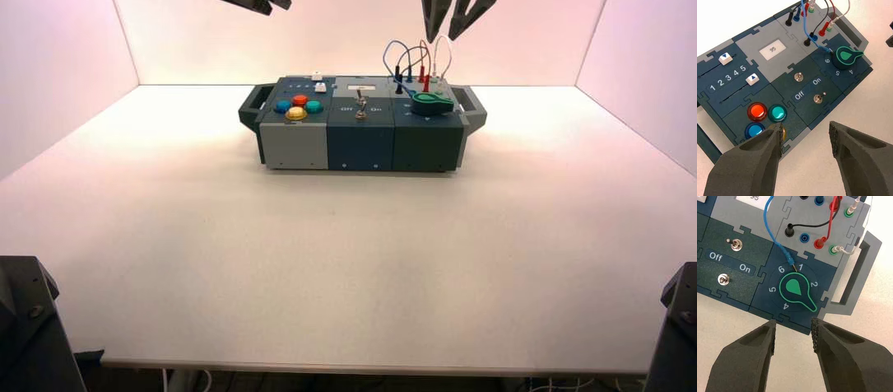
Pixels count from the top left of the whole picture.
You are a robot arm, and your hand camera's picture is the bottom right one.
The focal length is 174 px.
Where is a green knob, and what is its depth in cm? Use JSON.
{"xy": [793, 289], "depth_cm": 23.3}
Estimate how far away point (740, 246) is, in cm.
24.8
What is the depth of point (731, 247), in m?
0.248
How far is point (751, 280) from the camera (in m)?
0.254
